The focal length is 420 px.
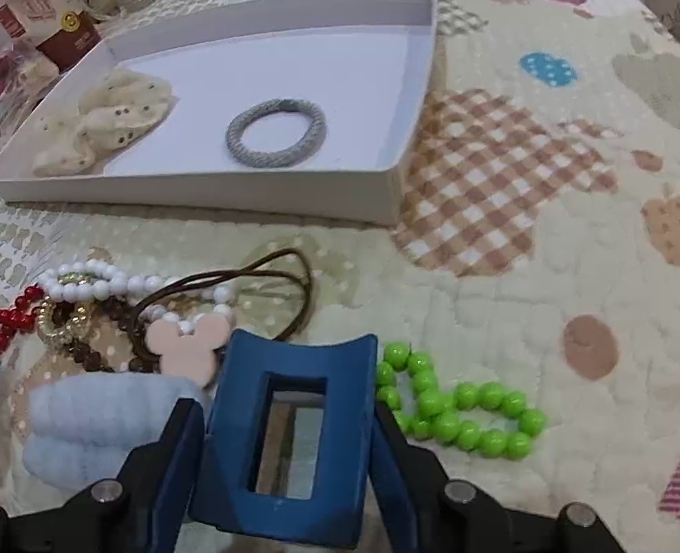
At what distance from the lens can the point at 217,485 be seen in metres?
0.099

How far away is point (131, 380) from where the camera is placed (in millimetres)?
127

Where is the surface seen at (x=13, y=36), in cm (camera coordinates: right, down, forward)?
(-41.8, -33.8, 36.9)

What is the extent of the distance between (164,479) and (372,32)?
0.322 metres

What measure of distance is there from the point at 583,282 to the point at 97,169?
29.9 centimetres

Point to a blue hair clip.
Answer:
(290, 492)

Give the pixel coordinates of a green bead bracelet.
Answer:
(462, 416)

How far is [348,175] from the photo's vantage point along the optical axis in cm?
16.5

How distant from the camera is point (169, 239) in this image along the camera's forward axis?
0.210m

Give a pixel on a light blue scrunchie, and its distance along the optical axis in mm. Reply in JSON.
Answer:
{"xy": [91, 430], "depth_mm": 118}

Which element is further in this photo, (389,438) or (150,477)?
(389,438)

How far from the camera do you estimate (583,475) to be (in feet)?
0.393

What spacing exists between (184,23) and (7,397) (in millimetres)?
347

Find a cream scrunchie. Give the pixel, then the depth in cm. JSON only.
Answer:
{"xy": [104, 120], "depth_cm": 24.2}

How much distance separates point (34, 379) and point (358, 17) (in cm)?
33.9

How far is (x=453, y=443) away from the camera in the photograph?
13.5cm

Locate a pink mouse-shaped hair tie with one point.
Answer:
(187, 344)

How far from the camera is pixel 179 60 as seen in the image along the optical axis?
32.6 cm

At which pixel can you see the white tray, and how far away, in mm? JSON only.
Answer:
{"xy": [194, 189], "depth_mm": 196}

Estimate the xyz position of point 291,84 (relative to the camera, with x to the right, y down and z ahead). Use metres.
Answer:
(-0.029, -0.129, 0.261)

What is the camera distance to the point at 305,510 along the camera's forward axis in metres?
0.096

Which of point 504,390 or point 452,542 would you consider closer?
point 452,542

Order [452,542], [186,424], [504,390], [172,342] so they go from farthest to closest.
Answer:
[172,342] → [504,390] → [186,424] → [452,542]
